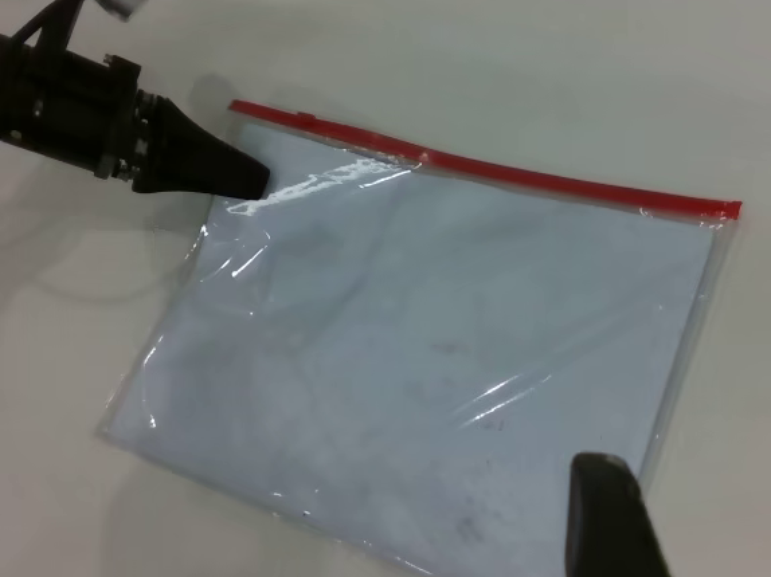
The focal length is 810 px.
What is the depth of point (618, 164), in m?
0.46
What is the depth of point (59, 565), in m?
0.46
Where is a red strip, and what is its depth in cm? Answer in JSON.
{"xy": [652, 200], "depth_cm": 44.1}
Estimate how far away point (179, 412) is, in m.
0.48
